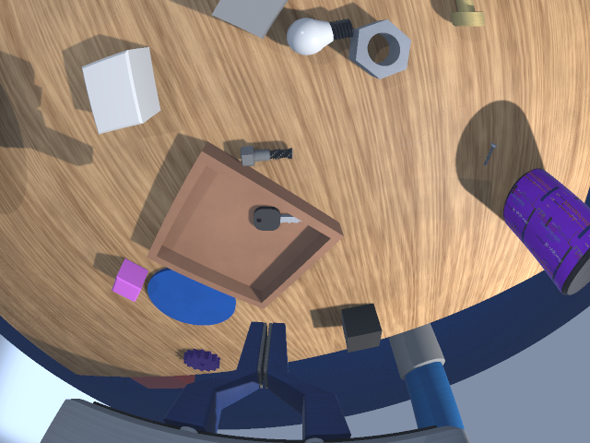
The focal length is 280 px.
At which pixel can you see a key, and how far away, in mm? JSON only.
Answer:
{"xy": [270, 218], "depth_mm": 208}

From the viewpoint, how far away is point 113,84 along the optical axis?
0.378 feet

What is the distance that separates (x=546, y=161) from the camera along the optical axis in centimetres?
19.6

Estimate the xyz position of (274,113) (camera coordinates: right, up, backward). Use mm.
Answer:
(-13, 69, -167)

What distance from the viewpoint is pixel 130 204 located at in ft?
0.65

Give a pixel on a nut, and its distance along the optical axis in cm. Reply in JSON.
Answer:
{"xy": [395, 49], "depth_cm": 13.6}

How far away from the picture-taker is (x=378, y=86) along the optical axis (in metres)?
0.16

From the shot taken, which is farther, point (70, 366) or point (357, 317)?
point (70, 366)

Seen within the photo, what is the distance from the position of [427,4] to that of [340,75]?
0.08m

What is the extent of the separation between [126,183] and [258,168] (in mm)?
105

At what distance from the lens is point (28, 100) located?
13.0 centimetres

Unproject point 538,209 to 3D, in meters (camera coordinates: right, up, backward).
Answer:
(0.214, 0.010, -0.176)

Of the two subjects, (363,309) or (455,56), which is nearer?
(455,56)

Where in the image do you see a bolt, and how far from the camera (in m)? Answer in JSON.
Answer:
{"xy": [262, 155], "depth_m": 0.174}

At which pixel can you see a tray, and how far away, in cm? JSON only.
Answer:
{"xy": [230, 235], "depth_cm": 22.0}

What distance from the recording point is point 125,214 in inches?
7.98

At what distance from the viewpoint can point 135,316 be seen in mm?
290

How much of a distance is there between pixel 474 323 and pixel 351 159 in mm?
2617

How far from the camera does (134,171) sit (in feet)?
0.59

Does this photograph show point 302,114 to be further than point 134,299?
No

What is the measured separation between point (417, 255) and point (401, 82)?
16.7 centimetres

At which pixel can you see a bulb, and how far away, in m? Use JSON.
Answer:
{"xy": [316, 34], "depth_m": 0.121}

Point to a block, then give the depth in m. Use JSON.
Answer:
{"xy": [122, 89], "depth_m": 0.118}
